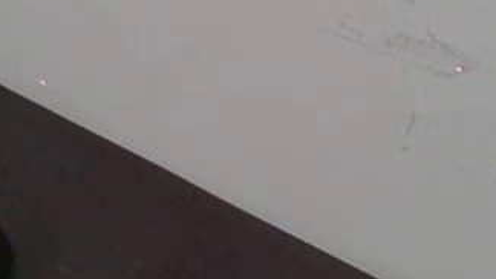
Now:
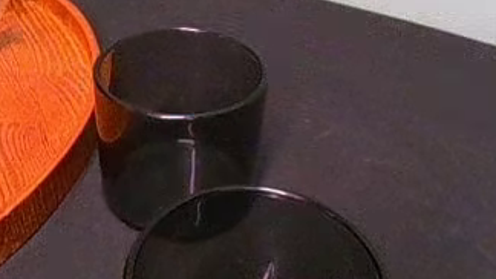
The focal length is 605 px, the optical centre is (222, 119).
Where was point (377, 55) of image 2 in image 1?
[146, 214]
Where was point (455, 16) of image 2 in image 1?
[223, 180]
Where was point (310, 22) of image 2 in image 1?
[92, 166]
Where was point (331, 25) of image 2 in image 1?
[111, 172]
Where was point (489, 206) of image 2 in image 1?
out of view
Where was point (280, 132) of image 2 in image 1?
out of view
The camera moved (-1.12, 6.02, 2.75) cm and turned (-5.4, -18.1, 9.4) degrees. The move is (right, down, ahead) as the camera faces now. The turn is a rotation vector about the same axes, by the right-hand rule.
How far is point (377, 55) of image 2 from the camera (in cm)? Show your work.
In image 1: (146, 214)
Lens distortion: small
Corrected for the turn = (146, 214) rotated by (5.4, 18.1, -9.4) degrees = (350, 152)
Parallax in y = 152 - 55 = 97 px
Pixels from centre = 152 - 119 = 33 px
Depth = (focal length · move down - pixels from centre · move ahead) / parallax = (605 · 6.02 - 33 · 2.75) / 97 = (3642.1 - 90.75) / 97 = 3551.35 / 97 = 36.6 cm
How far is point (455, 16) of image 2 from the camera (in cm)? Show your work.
In image 1: (223, 180)
Lens distortion: small
Corrected for the turn = (223, 180) rotated by (5.4, 18.1, -9.4) degrees = (426, 107)
Parallax in y = 107 - 16 = 91 px
Pixels from centre = 107 - 119 = -12 px
Depth = (focal length · move down - pixels from centre · move ahead) / parallax = (605 · 6.02 - (-12) · 2.75) / 91 = (3642.1 - (-33)) / 91 = 3675.1 / 91 = 40.4 cm
